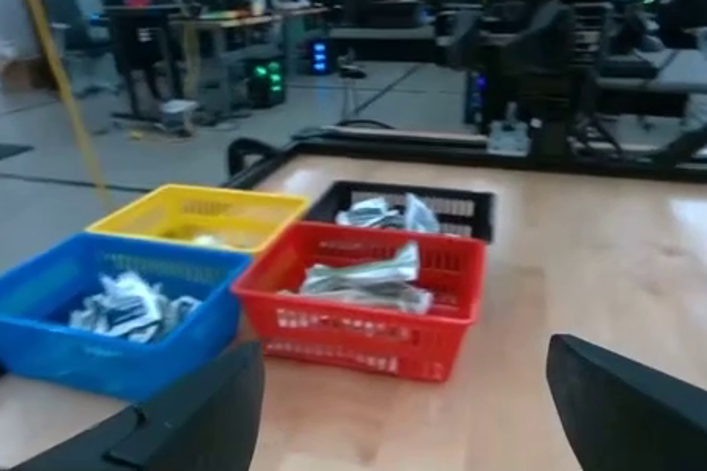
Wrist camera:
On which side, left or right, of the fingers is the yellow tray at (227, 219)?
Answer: left
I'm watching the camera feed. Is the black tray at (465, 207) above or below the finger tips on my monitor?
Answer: above
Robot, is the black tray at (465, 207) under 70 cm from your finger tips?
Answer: yes
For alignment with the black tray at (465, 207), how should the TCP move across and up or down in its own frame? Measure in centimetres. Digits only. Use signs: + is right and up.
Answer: [9.1, -5.6]
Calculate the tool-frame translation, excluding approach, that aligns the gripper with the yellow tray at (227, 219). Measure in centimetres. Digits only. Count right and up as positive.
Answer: [-13.2, -6.8]
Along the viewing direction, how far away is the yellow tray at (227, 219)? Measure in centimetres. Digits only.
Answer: 48.0
